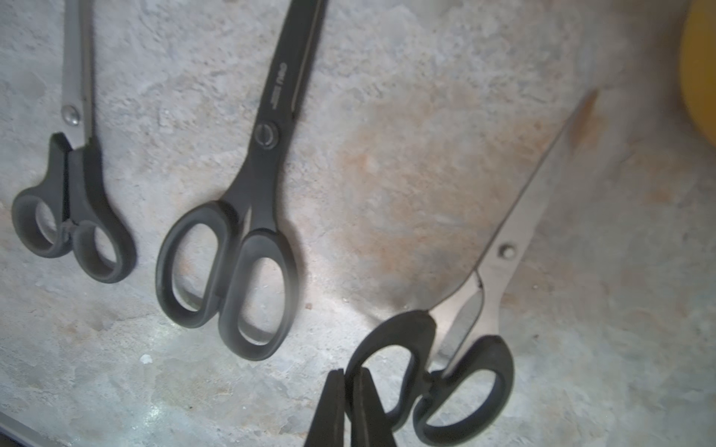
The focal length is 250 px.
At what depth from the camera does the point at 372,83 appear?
0.322 feet

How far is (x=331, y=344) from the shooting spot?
13.3 centimetres

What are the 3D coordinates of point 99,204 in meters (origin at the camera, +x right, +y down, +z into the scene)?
(-0.130, -0.015, 0.131)

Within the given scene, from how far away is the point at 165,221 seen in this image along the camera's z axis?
13.2cm

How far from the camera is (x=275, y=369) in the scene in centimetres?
14.5

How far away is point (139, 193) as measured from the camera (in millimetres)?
131

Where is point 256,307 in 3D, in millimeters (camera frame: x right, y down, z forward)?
(-50, 37, 137)

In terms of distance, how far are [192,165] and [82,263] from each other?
0.309ft

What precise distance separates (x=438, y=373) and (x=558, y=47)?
127 mm

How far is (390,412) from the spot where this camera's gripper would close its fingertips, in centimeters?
4.5

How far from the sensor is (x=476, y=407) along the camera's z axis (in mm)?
127

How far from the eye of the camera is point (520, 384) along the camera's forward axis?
0.394 ft

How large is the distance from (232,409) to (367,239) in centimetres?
14.0

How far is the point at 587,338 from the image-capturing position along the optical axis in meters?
0.108

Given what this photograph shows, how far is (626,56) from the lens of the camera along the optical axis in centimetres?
8.3

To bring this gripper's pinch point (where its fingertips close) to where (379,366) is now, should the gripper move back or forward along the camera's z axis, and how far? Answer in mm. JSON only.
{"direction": "forward", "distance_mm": 35}

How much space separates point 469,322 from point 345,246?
66mm

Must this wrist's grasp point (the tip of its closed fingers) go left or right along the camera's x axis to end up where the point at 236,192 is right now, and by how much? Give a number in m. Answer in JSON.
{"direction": "left", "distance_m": 0.052}

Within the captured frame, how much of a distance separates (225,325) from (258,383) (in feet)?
0.149

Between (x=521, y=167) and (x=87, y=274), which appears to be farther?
(x=87, y=274)

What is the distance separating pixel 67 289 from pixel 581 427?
11.77 inches

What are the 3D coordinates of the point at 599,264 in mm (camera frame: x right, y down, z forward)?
(100, 11, 100)

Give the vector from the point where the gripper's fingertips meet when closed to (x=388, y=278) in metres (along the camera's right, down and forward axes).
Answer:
(0.018, -0.031, 0.022)

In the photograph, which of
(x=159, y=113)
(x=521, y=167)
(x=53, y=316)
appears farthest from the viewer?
(x=53, y=316)

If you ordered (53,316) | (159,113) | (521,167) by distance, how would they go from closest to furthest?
1. (521,167)
2. (159,113)
3. (53,316)

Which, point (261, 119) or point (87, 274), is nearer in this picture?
point (261, 119)

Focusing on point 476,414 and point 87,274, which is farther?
point 87,274
